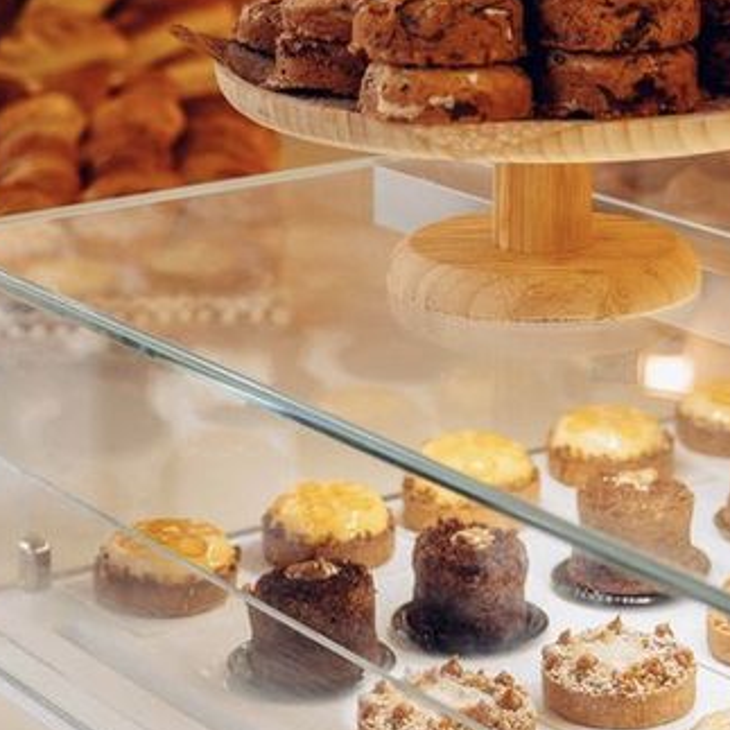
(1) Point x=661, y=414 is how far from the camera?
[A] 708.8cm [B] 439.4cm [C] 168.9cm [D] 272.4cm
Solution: C
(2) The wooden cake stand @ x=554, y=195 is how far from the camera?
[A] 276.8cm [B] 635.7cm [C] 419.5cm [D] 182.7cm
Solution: D
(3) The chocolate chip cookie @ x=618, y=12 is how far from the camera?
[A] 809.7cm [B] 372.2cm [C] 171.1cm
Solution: C
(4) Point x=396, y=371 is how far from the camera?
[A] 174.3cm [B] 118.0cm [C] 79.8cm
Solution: A
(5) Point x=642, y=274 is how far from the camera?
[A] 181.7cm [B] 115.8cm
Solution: A
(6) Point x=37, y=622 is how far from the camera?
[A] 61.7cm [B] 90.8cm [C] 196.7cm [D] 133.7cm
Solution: C
